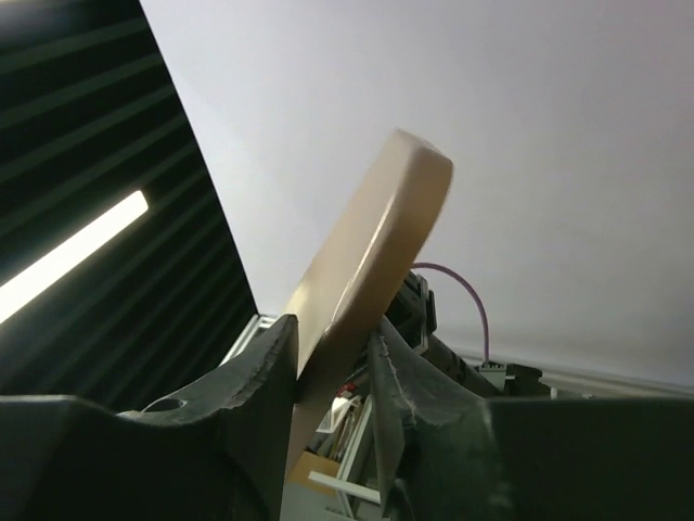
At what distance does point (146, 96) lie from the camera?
2019 millimetres

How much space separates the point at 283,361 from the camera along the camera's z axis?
10.7 centimetres

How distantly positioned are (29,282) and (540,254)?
167.8 cm

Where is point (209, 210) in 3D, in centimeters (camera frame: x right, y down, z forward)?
(-82.9, -32.0, 254.8)

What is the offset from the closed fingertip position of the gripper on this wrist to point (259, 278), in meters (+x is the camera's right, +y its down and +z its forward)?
(-0.185, 0.012, 0.765)

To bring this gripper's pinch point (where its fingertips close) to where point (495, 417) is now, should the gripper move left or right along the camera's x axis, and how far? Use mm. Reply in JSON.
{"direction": "right", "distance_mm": 16}

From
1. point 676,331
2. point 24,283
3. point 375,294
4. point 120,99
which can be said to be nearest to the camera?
point 375,294

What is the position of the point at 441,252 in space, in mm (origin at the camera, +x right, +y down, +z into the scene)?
(149, -18, 689)

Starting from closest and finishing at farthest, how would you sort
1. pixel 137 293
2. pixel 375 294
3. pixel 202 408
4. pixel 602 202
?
pixel 202 408
pixel 375 294
pixel 602 202
pixel 137 293

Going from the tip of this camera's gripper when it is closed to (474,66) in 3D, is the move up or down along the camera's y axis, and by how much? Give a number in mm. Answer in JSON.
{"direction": "up", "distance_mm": 247}

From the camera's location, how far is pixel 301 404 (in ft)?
0.427

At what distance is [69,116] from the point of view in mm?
1721

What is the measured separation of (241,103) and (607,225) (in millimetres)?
543

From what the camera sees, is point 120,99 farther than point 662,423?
Yes

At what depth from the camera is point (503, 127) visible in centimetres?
52.7

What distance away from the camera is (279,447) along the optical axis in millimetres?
99

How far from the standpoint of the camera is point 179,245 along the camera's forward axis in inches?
95.60

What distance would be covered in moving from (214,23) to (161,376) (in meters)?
2.285

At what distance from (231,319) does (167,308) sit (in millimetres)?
498

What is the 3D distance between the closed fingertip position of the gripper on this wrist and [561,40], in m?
0.454

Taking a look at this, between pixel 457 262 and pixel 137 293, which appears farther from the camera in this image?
pixel 137 293

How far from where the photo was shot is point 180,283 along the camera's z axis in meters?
2.481

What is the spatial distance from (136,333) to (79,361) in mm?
301

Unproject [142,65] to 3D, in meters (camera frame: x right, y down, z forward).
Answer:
(-0.955, -0.916, 1.963)

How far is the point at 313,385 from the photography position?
0.128 metres

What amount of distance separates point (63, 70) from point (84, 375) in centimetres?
135.1

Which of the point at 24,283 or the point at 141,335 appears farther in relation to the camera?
the point at 141,335
